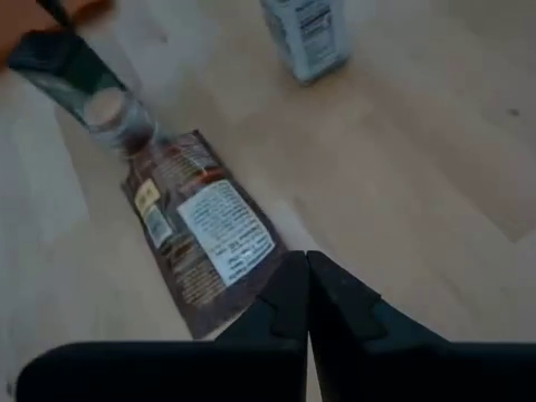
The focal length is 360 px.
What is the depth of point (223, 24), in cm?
32.4
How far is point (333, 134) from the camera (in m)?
0.25
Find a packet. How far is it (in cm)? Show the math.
Location: (214, 241)
Opposite edges: (152, 252), (251, 200)
Size in pixels = √((251 - 152)² + (252 - 200)²) = 112 px
Physical size ≈ 7.4 cm
Depth = focal length × physical size / size in pixels = 360 × 7.4 / 112 = 23.8 cm
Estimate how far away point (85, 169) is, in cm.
29.9
